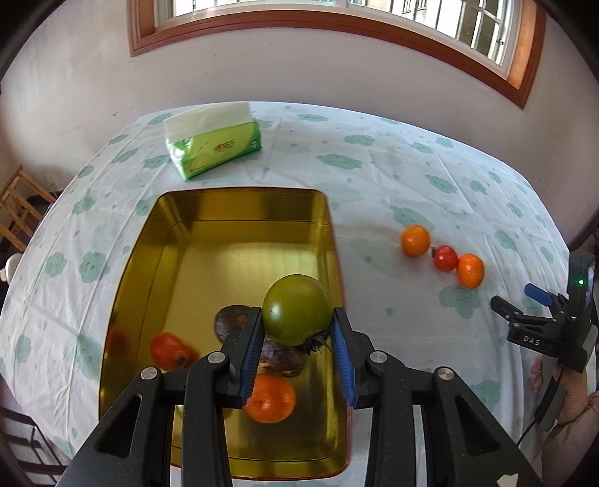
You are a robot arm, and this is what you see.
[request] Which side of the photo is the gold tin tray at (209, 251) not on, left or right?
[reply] right
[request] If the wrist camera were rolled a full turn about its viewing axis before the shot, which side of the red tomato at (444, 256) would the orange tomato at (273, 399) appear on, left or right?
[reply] left
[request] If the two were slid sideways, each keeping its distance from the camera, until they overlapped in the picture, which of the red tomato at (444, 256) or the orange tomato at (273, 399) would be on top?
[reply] the orange tomato
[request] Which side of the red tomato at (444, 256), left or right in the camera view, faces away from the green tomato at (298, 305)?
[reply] right
